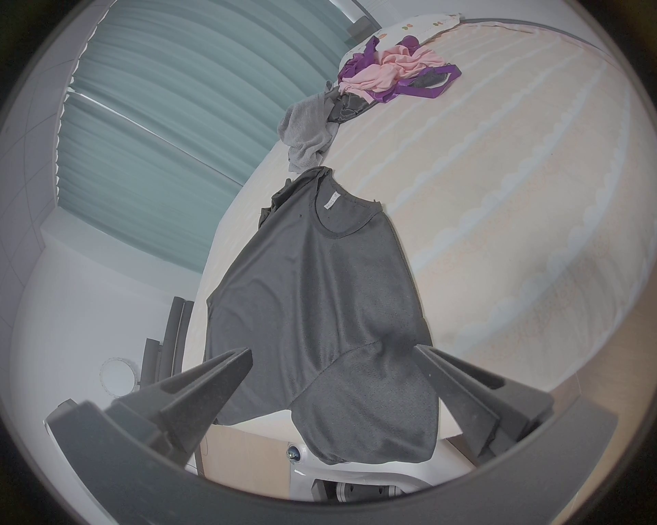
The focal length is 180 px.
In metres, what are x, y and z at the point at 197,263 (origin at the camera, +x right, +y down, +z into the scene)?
(-1.879, 0.014, 2.196)

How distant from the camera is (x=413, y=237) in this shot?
0.536 ft

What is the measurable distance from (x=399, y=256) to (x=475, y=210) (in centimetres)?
8.3

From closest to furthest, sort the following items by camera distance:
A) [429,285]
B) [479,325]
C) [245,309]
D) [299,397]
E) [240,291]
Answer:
[479,325]
[429,285]
[299,397]
[245,309]
[240,291]

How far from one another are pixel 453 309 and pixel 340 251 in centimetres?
14.2

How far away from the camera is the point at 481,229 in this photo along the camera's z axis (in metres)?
0.118

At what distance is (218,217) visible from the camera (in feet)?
5.776

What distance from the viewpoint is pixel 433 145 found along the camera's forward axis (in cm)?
18.0

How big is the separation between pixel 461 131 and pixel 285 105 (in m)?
1.558

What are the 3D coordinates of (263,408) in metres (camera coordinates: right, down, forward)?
(-0.101, 0.228, 0.219)

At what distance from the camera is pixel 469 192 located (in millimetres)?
134

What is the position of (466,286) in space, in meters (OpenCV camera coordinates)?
(0.106, 0.019, 0.115)

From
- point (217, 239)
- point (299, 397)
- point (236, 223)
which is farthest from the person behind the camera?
point (217, 239)

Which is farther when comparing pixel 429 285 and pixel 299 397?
pixel 299 397

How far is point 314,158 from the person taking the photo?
0.359 meters

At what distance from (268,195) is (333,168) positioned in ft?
1.058

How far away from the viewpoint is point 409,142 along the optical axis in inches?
8.33

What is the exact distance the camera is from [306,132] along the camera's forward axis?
35.9 cm

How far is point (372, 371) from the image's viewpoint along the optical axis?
13.6cm

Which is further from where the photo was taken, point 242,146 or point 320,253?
point 242,146

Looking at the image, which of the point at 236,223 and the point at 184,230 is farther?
the point at 184,230

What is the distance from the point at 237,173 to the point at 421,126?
1.730 meters

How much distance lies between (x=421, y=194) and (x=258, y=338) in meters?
0.325
